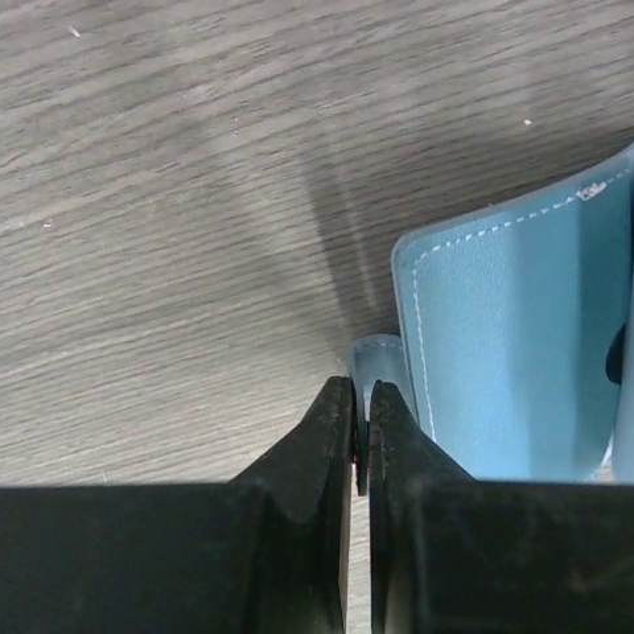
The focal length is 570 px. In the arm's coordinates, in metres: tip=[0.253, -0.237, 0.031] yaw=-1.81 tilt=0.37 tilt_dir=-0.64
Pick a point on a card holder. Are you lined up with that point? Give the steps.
Card holder: pixel (521, 291)
Where the gripper would land: (350, 360)
Gap right in the picture ≈ 0.038 m
Gap up in the picture ≈ 0.029 m
Picture right, in the arm's axes = (cos(yaw), sin(yaw)) = (cos(-1.81), sin(-1.81)) = (-0.237, -0.972)
Picture up, in the arm's axes = (-sin(yaw), cos(yaw)) = (0.972, -0.237)
Move = gap right * picture right + gap up * picture up = 0.038 * (-0.237, -0.972) + 0.029 * (0.972, -0.237) = (0.019, -0.044) m
New position = tip + move = (0.253, -0.237) + (0.019, -0.044) = (0.272, -0.281) m
Length of the move = sqrt(0.019^2 + (-0.044)^2) = 0.048 m
Lined up (within 0.02 m)? 0.048 >= 0.02, so no
